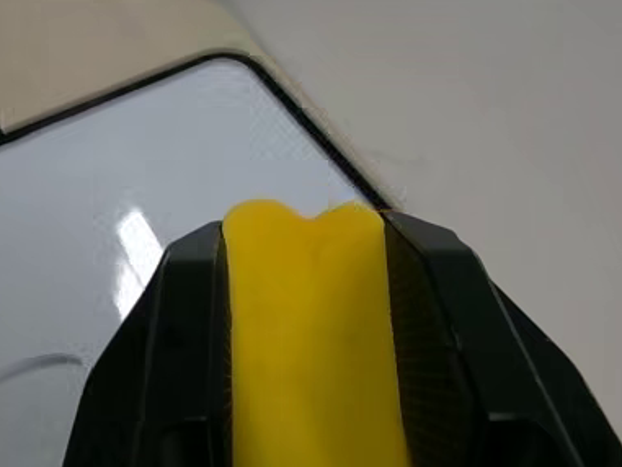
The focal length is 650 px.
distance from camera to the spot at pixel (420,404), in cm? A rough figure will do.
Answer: Looks like 8 cm.
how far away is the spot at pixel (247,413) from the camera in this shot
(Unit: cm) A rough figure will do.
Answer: It's 8 cm away.
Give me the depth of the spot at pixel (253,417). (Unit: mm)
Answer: It's about 83 mm away.
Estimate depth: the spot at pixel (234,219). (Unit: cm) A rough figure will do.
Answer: The camera is 10 cm from the spot at pixel (234,219).
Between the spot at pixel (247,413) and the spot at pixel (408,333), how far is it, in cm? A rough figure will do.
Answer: I get 2 cm.
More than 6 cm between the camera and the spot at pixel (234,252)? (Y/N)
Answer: Y
